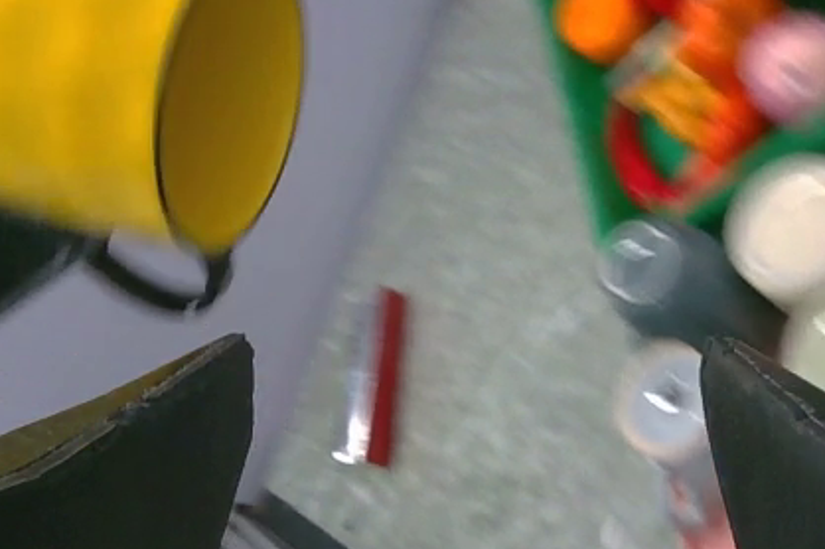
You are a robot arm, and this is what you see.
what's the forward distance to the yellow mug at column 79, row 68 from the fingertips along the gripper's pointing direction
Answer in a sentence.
The forward distance from the fingertips along the gripper's pointing direction to the yellow mug at column 79, row 68 is 2.2 in.
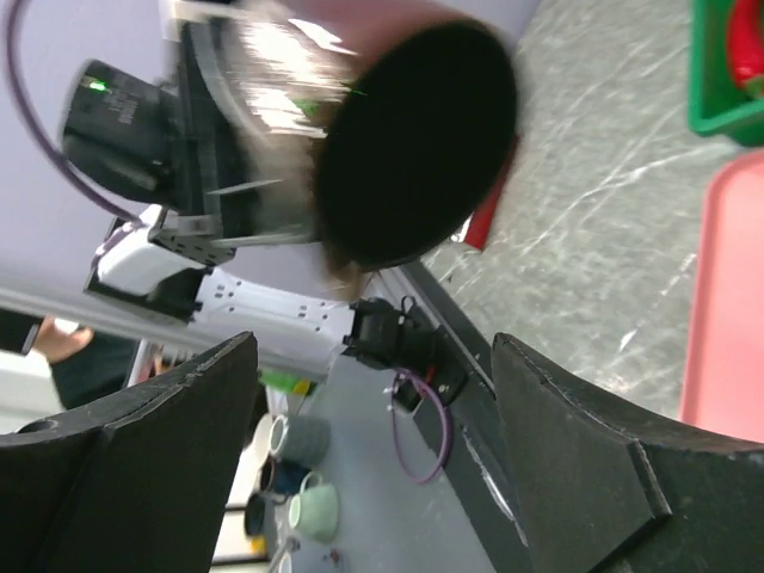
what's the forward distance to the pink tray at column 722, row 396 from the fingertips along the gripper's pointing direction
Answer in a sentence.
The forward distance from the fingertips along the gripper's pointing direction to the pink tray at column 722, row 396 is 3.4 in.
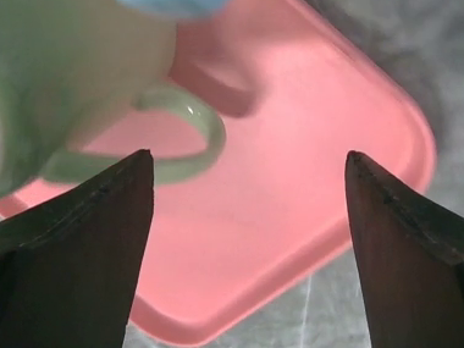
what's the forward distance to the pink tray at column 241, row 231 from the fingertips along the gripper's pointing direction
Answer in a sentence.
The forward distance from the fingertips along the gripper's pointing direction to the pink tray at column 241, row 231 is 1.0 in.
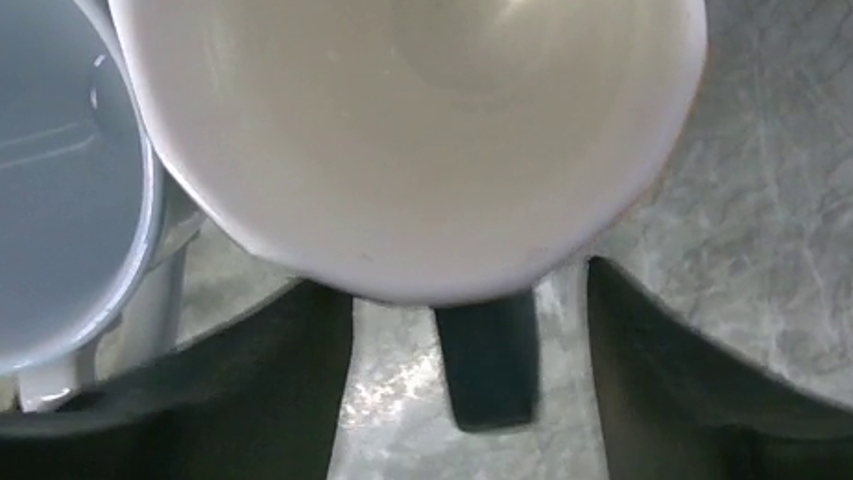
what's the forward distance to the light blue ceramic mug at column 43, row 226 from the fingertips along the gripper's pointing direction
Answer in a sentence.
The forward distance from the fingertips along the gripper's pointing direction to the light blue ceramic mug at column 43, row 226 is 0.4 in.
